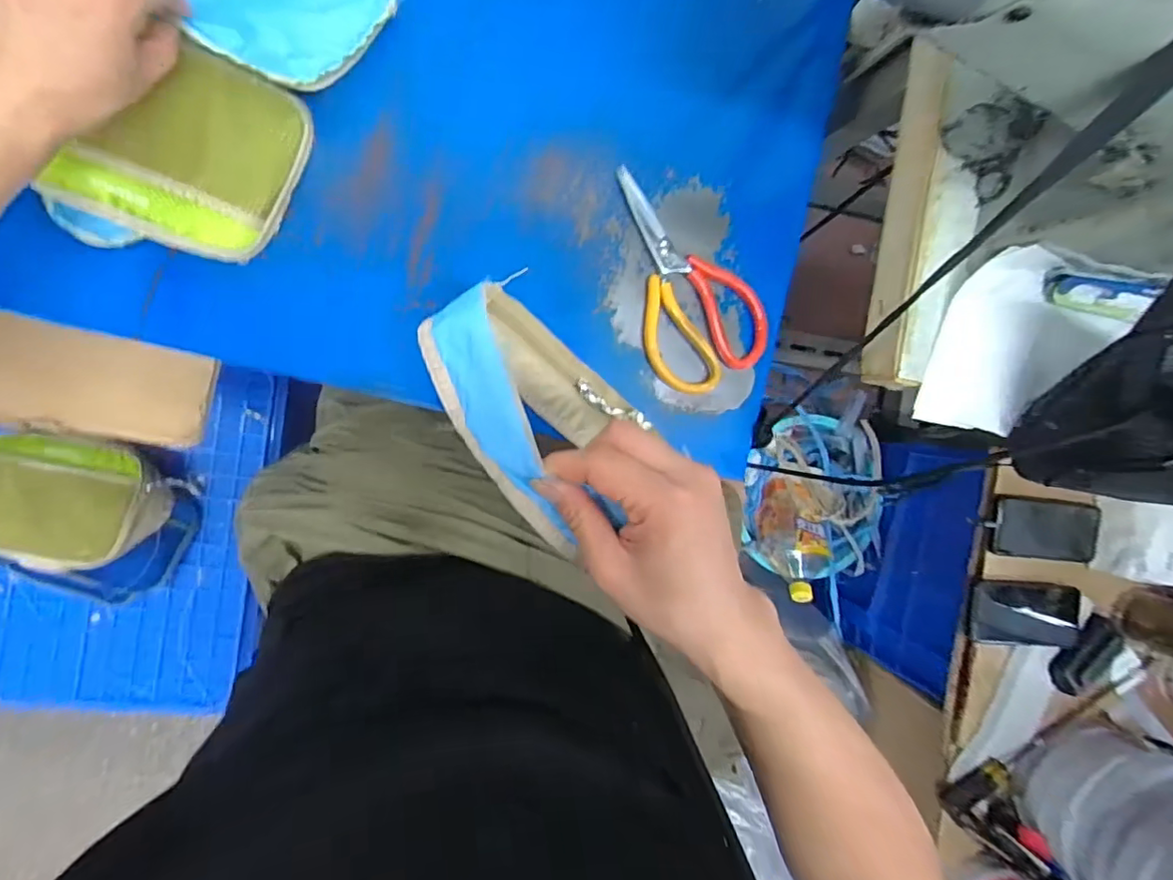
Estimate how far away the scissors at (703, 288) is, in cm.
46.6
